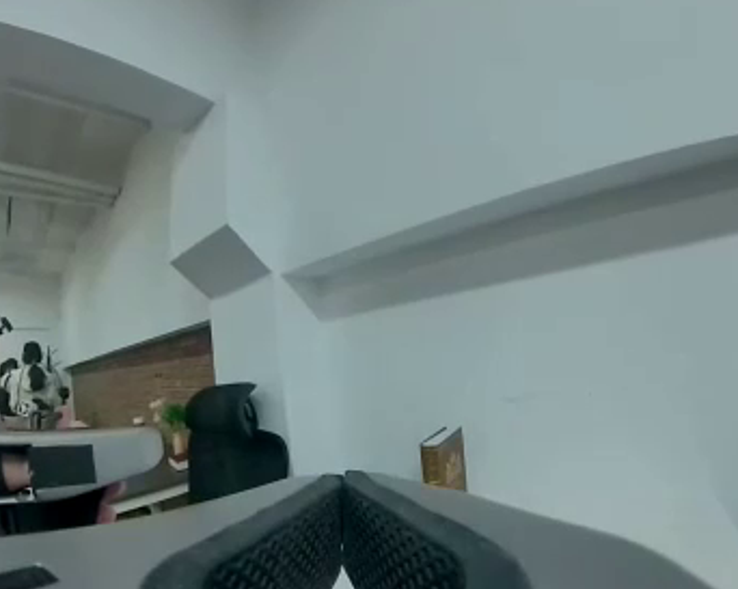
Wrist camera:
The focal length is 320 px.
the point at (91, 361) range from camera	106.9 inches
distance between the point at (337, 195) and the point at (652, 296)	31.4 inches
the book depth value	26.5 inches
